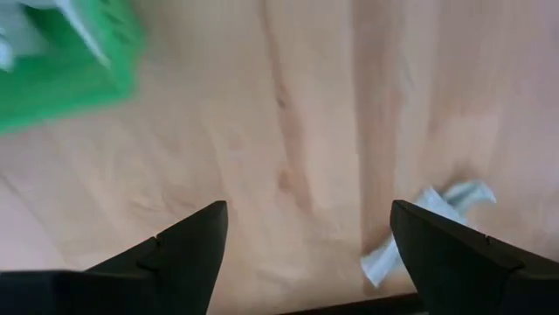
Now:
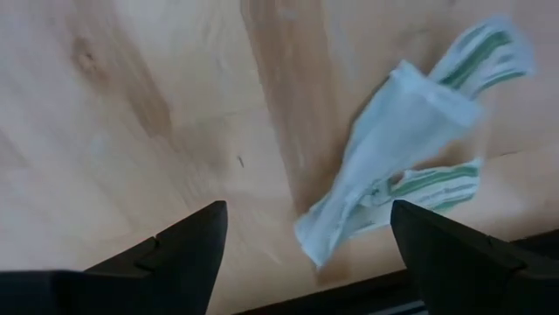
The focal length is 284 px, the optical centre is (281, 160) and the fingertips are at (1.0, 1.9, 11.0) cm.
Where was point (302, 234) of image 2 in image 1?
[366, 266]
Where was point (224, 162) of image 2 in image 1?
[333, 226]
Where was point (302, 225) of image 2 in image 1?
[367, 261]
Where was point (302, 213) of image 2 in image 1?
[366, 254]
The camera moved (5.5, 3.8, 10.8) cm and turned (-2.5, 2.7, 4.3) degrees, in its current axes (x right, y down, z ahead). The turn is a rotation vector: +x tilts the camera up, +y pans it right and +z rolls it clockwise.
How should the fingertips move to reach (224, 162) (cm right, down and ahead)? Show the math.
Same point in image 1: (333, 226)
Lens distortion: small
Corrected for the turn = (333, 226) rotated by (2.5, -2.7, -4.3) degrees = (323, 209)
Disparity in x = 323 - 224 = 99 px
Pixels from centre = 323 - 281 = 42 px
Depth = (focal length · move right - pixels from centre · move ahead) / disparity = (284 · 5.5 - 42 · 10.8) / 99 = (1562 - 453.6) / 99 = 1108.4 / 99 = 11.2 cm
Right of the camera = (x - centre x) · depth / focal length = (224 - 281) · 11.2 / 284 = -2.2 cm
Down from the camera = (y - centre y) · depth / focal length = (162 - 160) · 11.2 / 284 = 0.1 cm
Offset = (right, down, depth) - fingertips = (-2.2, 0.1, 11.2) - (1.0, 1.9, 11.0) = (-3.2, -1.8, 0.2) cm
Is that point where the fingertips would close? maybe
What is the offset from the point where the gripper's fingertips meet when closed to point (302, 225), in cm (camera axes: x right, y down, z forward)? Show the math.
Same point in image 1: (367, 261)
Lens distortion: small
Corrected for the turn = (367, 261) rotated by (2.5, -2.7, -4.3) degrees = (358, 240)
Disparity in x = 358 - 302 = 56 px
Pixels from centre = 358 - 281 = 77 px
Depth = (focal length · move right - pixels from centre · move ahead) / disparity = (284 · 5.5 - 77 · 10.8) / 56 = (1562 - 831.6) / 56 = 730.4 / 56 = 13.0 cm
Right of the camera = (x - centre x) · depth / focal length = (302 - 281) · 13.0 / 284 = 1.0 cm
Down from the camera = (y - centre y) · depth / focal length = (225 - 160) · 13.0 / 284 = 3.0 cm
Offset = (right, down, depth) - fingertips = (1.0, 3.0, 13.0) - (1.0, 1.9, 11.0) = (0.0, 1.1, 2.0) cm
Is that point where the fingertips would close? no
